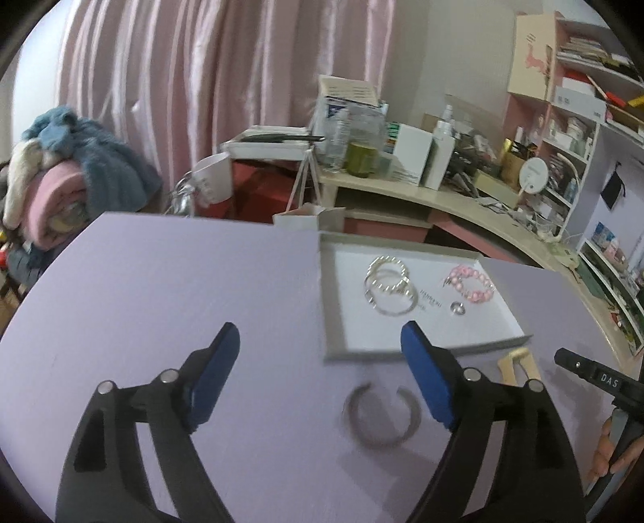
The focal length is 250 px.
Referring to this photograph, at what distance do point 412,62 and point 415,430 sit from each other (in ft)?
3.85

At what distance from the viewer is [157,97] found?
2.175 feet

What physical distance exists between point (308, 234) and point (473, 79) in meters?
1.15

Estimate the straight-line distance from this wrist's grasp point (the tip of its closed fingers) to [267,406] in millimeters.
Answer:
111

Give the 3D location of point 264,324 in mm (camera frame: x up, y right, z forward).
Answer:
(-65, -59, 250)

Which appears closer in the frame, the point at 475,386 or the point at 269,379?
the point at 475,386

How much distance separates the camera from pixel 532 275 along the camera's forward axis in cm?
41.7

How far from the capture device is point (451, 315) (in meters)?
0.29

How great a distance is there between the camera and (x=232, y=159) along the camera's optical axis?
0.56 meters

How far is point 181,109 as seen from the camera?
0.72 meters

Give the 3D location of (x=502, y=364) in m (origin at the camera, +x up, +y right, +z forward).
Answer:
(-0.121, 0.216, 0.217)

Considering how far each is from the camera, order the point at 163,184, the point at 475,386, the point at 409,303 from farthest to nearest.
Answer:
the point at 163,184, the point at 409,303, the point at 475,386

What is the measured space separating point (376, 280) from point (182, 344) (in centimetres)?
25.0

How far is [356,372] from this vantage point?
0.22 m

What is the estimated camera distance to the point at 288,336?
243 mm

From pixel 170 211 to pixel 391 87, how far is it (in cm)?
98.2

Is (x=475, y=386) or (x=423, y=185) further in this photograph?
(x=423, y=185)

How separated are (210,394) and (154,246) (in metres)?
0.33

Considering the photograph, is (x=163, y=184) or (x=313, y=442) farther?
(x=163, y=184)

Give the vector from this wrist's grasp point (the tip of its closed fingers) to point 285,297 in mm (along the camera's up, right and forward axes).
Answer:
(-5, -41, 154)

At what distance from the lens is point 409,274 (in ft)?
1.15

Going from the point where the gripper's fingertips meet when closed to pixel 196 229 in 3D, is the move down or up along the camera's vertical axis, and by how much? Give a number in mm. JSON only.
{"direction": "up", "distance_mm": 90}

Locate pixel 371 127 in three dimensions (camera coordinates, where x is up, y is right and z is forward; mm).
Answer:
(409, 153, 658)

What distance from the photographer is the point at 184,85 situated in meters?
0.66

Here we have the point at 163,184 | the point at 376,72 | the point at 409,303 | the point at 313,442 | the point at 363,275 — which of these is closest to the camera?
the point at 313,442

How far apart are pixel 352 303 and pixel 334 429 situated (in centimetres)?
15.1

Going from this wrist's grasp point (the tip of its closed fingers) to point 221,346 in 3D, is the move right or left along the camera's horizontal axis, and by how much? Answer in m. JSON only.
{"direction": "left", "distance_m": 0.040}
